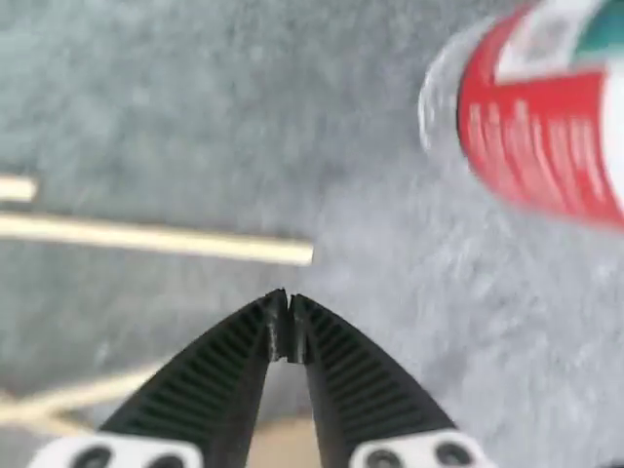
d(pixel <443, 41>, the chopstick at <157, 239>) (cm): 12.4
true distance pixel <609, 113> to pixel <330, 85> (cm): 9.6
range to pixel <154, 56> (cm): 14.2
